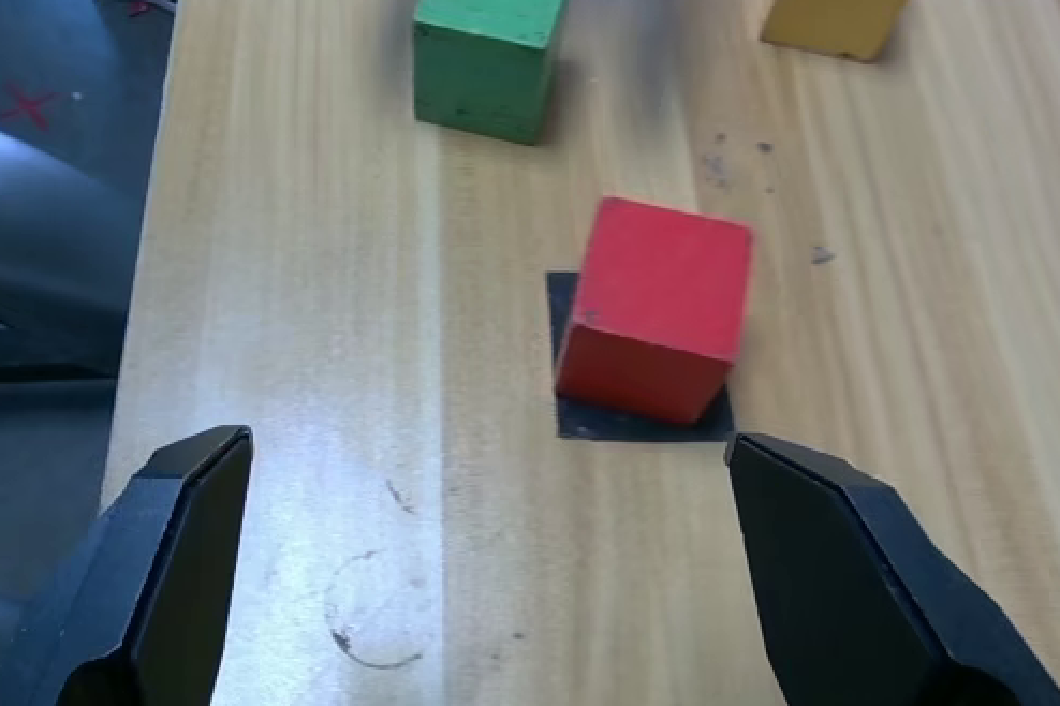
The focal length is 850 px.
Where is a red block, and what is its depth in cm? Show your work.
Location: (653, 333)
Endpoints: (634, 413), (683, 213)
Apparent size = sqrt((683 - 634)^2 + (413 - 213)^2) = 206 px
Actual size ≈ 5.5 cm
Distance = focal length * actual size / apparent size = 850 * 5.5 / 206 = 22.7 cm
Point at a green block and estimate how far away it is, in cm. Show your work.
Location: (486, 26)
Endpoints: (416, 22), (557, 51)
Apparent size = sqrt((557 - 416)^2 + (51 - 22)^2) = 144 px
Actual size ≈ 4.3 cm
Distance = focal length * actual size / apparent size = 850 * 4.3 / 144 = 25.4 cm
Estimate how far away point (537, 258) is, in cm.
26.1
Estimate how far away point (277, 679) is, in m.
0.211
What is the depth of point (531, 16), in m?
0.251
